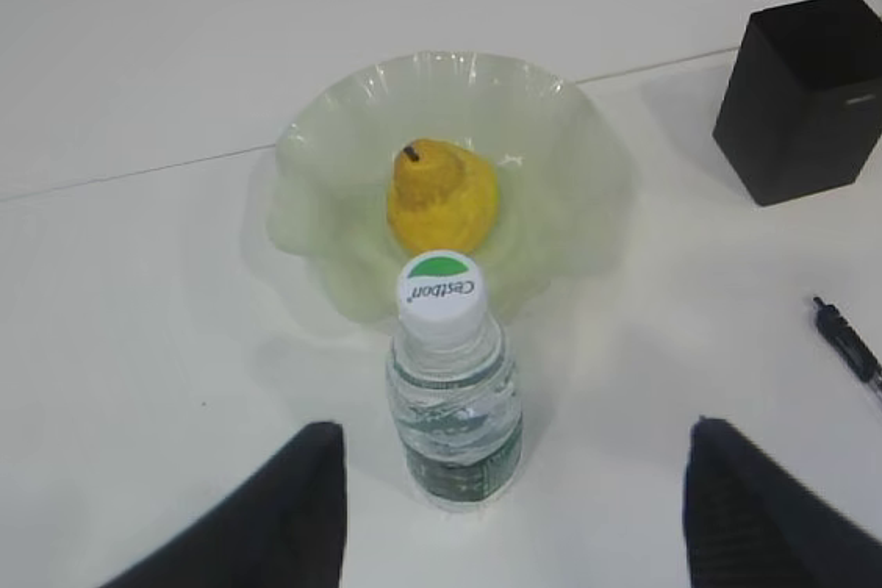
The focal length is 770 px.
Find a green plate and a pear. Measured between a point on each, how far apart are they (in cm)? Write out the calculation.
Green plate: pixel (579, 158), depth ≈ 49.0 cm
Pear: pixel (441, 197), depth ≈ 43.9 cm
Offset in the image plane ≈ 8.9 cm
Depth offset = 49.0 − 43.9 = 5.1 cm
Total distance = √(offset in the image plane² + depth offset²) = √(8.9² + 5.1²) = 10.3 cm
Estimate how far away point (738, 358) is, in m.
0.450
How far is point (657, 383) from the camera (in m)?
0.442
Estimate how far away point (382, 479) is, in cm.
41.2
